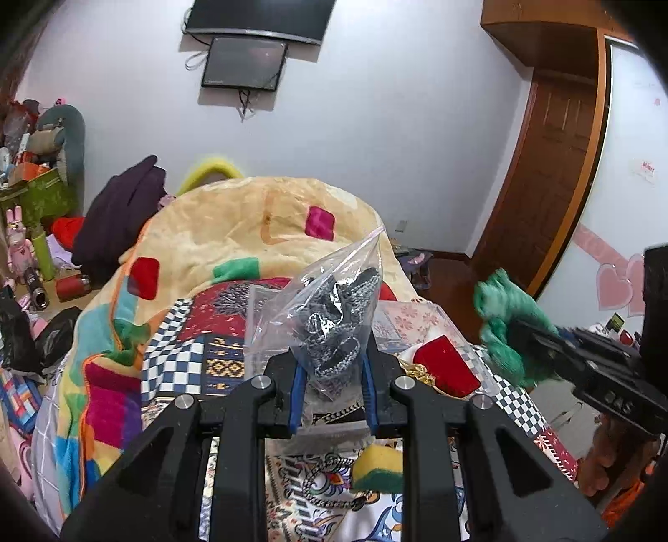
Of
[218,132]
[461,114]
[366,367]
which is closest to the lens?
[366,367]

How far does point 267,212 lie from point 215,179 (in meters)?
0.855

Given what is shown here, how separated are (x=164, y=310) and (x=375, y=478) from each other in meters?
0.459

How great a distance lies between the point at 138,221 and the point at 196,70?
3.186ft

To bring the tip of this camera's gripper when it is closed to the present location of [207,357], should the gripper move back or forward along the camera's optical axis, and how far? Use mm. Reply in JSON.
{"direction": "forward", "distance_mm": 117}

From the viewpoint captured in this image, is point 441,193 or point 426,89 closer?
point 426,89

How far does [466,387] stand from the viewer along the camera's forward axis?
0.216 m

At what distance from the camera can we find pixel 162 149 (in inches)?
41.23

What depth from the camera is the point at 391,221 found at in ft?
5.809

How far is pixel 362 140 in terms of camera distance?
1370 mm

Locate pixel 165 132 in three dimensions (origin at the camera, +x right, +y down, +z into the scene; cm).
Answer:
(-89.9, -72.8, 99.9)

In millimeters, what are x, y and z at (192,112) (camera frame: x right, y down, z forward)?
(-737, -815, 997)

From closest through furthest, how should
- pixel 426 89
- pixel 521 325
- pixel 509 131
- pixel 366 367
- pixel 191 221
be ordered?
pixel 366 367 → pixel 521 325 → pixel 191 221 → pixel 426 89 → pixel 509 131

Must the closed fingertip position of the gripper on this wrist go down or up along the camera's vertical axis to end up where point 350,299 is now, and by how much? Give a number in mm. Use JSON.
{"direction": "up", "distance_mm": 23}

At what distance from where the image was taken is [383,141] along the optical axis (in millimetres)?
1407

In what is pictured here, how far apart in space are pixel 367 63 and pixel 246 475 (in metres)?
1.606

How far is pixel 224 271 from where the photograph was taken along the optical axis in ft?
1.582

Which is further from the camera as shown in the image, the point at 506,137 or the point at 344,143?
the point at 506,137

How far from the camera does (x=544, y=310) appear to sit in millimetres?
959

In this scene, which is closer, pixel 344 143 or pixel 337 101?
pixel 337 101

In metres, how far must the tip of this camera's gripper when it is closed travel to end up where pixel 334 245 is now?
0.524

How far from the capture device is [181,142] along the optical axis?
1.070m

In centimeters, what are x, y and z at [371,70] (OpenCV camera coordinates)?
(20.9, -112.2, 111.9)

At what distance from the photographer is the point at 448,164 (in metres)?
1.615

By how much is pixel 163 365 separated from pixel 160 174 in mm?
725

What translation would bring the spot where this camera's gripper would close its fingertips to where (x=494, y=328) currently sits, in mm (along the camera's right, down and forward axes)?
(104, 4, 9)

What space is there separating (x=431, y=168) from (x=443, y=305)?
0.936 m
